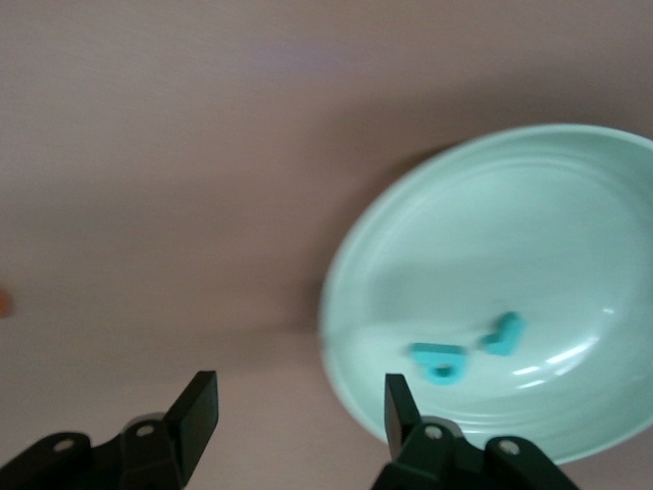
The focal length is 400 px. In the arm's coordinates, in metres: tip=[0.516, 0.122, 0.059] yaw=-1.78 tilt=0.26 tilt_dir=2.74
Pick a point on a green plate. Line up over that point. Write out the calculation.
Green plate: at (530, 224)
Where the gripper would land: (314, 310)
Error right in the image: about 0.109 m
Error up in the image: about 0.054 m
Image right, in the arm's axes = (cos(yaw), sin(yaw)) = (cos(-1.78), sin(-1.78)) = (-0.208, -0.978)
Image up, in the arm's axes = (-sin(yaw), cos(yaw)) = (0.978, -0.208)
Move = error right * image right + error up * image up = 0.109 * (-0.208, -0.978) + 0.054 * (0.978, -0.208) = (0.030, -0.118) m
New position = tip + move = (0.516, 0.122) + (0.030, -0.118) = (0.546, 0.004) m
Distance to move = sqrt(0.030^2 + (-0.118)^2) = 0.122 m
Lined up before moving (within 0.02 m)? 0.122 >= 0.02, so no
